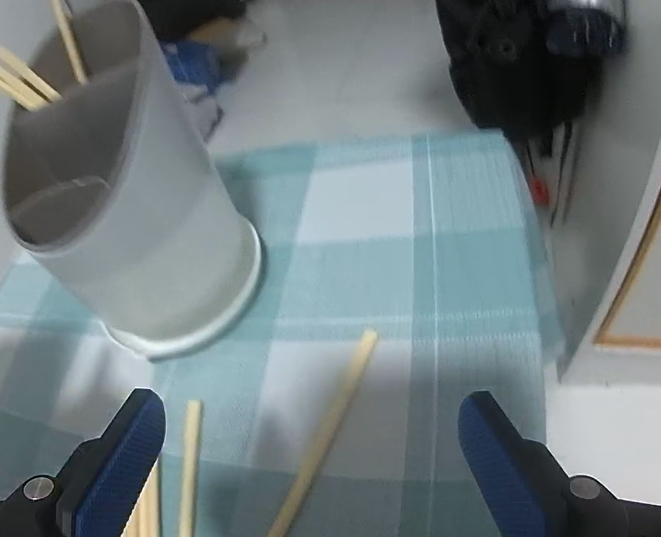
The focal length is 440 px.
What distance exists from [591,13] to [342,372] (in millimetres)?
336

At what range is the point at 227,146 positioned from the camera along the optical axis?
1194 mm

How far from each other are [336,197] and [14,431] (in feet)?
0.931

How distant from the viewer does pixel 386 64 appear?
1.307 metres

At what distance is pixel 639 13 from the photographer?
251mm

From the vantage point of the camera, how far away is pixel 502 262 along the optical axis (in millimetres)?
235

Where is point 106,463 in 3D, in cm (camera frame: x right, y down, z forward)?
(-4.4, 3.9, 7.4)

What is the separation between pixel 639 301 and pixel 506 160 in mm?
269

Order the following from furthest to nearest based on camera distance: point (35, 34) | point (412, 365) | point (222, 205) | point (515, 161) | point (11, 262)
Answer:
point (35, 34) → point (11, 262) → point (515, 161) → point (222, 205) → point (412, 365)

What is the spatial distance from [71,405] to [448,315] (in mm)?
237

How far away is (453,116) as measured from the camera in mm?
1047

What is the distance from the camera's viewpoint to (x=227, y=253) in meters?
0.240

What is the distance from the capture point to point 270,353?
0.234 metres

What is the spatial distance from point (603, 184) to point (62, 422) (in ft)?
1.785

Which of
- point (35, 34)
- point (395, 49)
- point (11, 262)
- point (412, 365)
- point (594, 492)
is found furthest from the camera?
point (395, 49)

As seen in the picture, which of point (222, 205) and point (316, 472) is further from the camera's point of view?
point (222, 205)

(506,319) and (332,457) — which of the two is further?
(506,319)

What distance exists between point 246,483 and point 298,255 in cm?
14.1

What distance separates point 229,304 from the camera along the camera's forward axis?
24.5 centimetres

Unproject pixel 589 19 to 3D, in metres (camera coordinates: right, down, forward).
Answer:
(0.216, -0.205, 0.277)

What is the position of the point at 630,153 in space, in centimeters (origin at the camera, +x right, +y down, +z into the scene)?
(27.3, -10.5, 32.5)

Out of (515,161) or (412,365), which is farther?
(515,161)

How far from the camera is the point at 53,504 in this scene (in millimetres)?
61
